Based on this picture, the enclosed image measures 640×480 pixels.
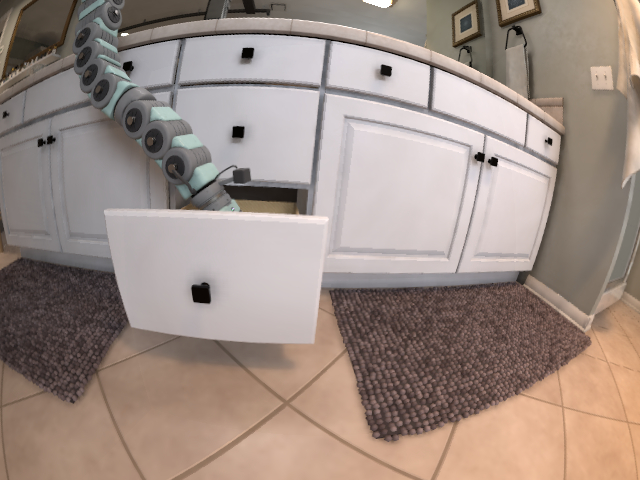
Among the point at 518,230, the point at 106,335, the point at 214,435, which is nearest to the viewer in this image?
the point at 214,435

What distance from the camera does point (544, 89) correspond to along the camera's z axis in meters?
0.71

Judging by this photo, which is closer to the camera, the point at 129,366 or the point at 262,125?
the point at 129,366

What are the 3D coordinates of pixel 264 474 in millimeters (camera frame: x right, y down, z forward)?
(-85, 361, 256)

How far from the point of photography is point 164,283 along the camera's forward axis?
36.2cm

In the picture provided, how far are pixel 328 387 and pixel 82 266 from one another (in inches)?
40.61

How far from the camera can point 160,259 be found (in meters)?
0.35

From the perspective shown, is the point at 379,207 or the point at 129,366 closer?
the point at 129,366

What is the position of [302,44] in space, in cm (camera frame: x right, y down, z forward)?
(-4.5, -50.2, 50.2)

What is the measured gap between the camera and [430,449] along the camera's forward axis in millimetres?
303

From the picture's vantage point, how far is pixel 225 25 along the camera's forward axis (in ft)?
1.45

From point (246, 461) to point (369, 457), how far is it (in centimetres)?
20.2

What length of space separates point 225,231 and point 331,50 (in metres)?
0.54

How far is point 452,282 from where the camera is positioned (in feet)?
3.03

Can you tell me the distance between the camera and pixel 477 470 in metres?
0.24

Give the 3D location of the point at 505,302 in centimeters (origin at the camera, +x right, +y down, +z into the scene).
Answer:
(74.4, 25.1, 78.5)

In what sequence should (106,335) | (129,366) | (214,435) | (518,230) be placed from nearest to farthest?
(214,435) < (129,366) < (106,335) < (518,230)

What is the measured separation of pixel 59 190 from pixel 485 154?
4.777 ft

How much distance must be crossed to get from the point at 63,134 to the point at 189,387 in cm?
87.3

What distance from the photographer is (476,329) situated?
25.09 inches

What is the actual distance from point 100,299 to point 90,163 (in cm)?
42.2

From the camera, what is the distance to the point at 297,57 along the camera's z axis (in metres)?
0.51

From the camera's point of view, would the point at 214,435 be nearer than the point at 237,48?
Yes
